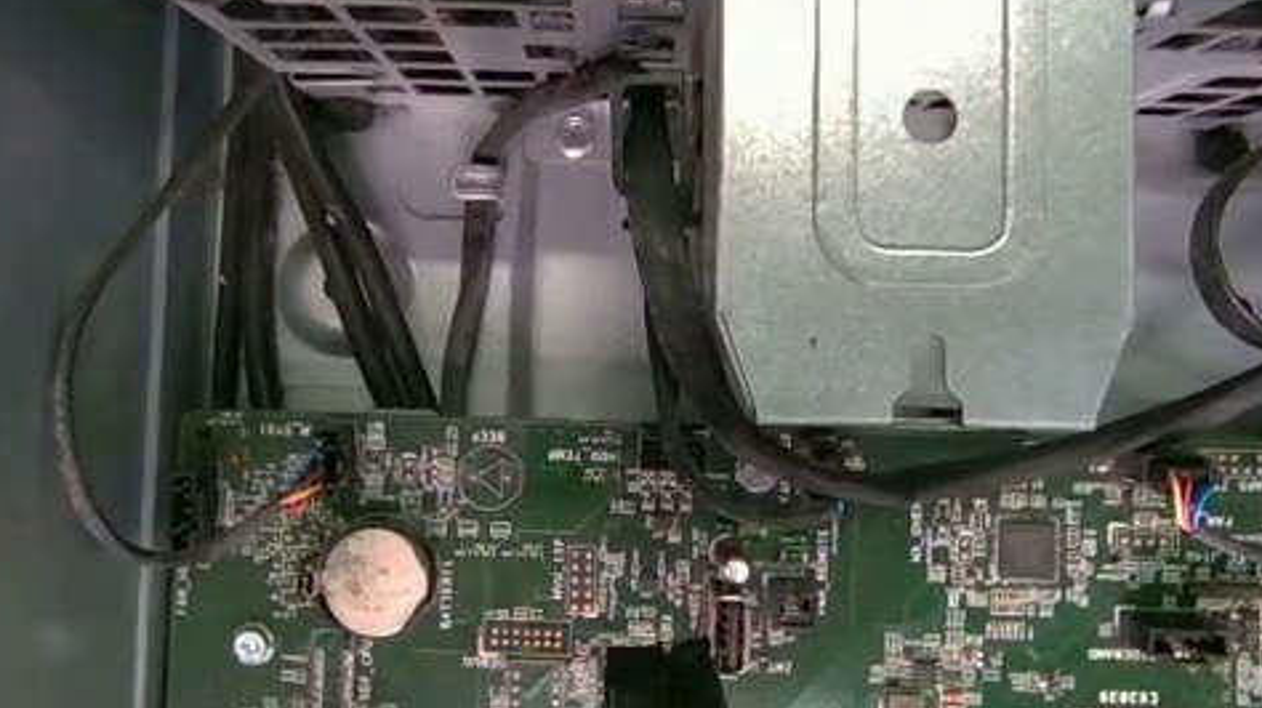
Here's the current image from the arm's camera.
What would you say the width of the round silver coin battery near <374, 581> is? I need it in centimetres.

about 2.1 centimetres

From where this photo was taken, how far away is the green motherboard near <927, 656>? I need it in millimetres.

about 199 millimetres

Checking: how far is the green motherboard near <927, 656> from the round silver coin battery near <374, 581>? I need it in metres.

about 0.105 metres

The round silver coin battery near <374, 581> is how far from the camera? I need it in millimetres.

about 194 millimetres

